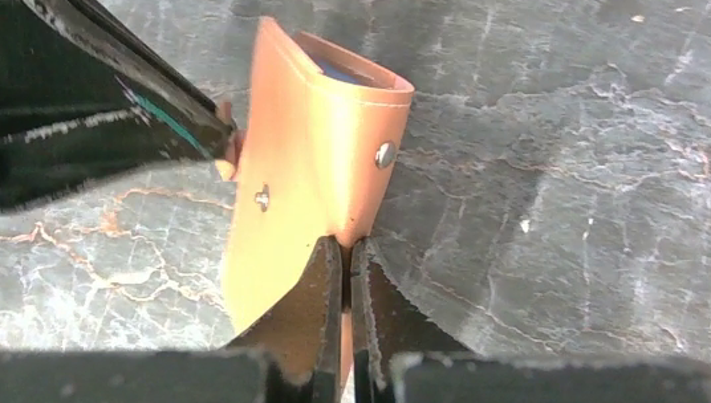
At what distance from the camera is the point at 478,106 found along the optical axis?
198mm

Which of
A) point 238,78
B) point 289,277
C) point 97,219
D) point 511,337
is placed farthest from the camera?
point 97,219

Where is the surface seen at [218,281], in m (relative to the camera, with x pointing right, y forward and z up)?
(-0.056, 0.235, -0.033)

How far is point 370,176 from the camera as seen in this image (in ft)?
0.436

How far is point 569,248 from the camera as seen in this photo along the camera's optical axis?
18.4 centimetres

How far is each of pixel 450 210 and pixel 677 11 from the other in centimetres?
9.5

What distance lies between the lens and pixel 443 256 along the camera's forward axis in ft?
0.655

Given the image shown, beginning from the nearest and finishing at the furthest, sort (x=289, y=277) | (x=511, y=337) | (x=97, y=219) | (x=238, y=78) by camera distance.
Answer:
(x=289, y=277) < (x=511, y=337) < (x=238, y=78) < (x=97, y=219)

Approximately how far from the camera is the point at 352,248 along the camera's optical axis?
135 mm

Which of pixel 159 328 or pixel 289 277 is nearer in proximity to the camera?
pixel 289 277

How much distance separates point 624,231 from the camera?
0.178m

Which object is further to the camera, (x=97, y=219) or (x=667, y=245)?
(x=97, y=219)

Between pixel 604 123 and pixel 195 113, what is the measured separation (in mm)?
132

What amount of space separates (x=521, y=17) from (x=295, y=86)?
94 millimetres

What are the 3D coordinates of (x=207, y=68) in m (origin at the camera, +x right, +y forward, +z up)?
(-0.064, 0.245, 0.057)

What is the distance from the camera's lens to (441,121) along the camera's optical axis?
203 mm

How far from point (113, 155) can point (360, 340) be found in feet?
0.412

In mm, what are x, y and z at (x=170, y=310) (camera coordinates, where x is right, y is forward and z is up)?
(-78, 243, -46)

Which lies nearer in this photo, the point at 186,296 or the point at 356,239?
the point at 356,239

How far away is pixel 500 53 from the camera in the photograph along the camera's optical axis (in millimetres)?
197

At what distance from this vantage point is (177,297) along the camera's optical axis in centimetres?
24.2

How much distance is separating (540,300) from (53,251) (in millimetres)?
221

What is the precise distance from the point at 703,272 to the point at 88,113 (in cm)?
18.6
